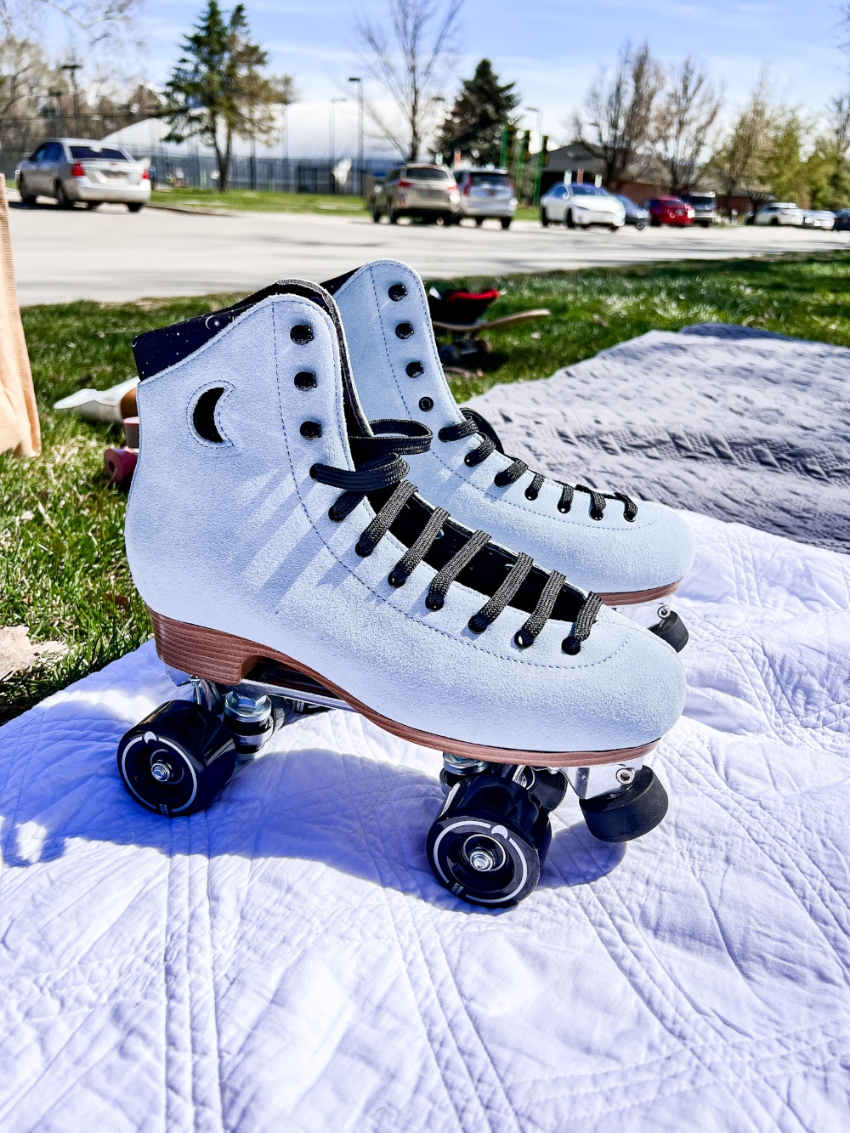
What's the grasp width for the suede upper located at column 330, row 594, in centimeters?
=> I'd say 8 centimeters.
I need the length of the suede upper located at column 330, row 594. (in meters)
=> I'd guess 0.28 meters.
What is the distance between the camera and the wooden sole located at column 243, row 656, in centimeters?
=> Its depth is about 65 centimeters.
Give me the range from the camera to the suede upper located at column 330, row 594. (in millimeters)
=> The camera is 622 millimeters from the suede upper located at column 330, row 594.
